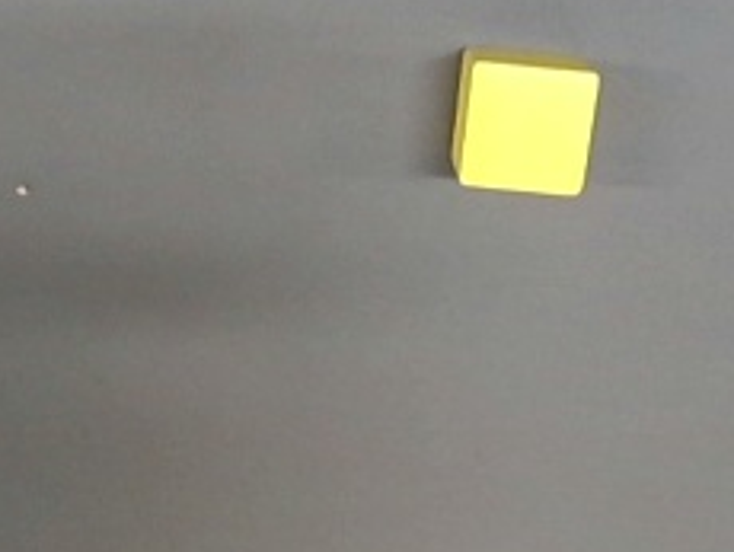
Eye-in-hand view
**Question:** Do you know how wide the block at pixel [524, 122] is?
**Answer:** ~5.5 cm

